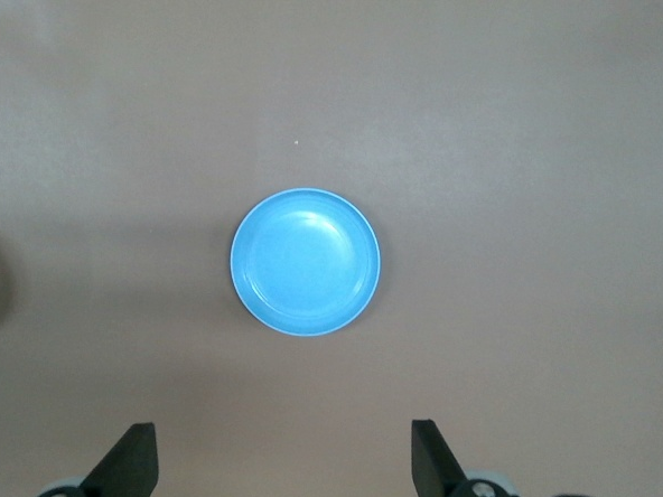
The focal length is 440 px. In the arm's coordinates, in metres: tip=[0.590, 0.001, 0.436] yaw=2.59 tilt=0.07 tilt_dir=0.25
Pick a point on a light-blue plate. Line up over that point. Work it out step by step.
Light-blue plate: pixel (304, 251)
Where the gripper would land: (317, 261)
Gap right in the picture ≈ -0.018 m
Gap up in the picture ≈ 0.015 m
Picture right, in the arm's axes = (cos(yaw), sin(yaw)) = (cos(2.59), sin(2.59)) = (-0.852, 0.524)
Picture up, in the arm's axes = (-sin(yaw), cos(yaw)) = (-0.524, -0.852)
Move = gap right · picture right + gap up · picture up = -0.018 · (-0.852, 0.524) + 0.015 · (-0.524, -0.852) = (0.007, -0.022) m
Goal = tip + move = (0.590, 0.001) + (0.007, -0.022) = (0.597, -0.021) m
Distance to move = √(0.007² + (-0.022)²) = 0.023 m
Lined up to begin with (within 0.02 m)? 0.023 ≥ 0.02, so no
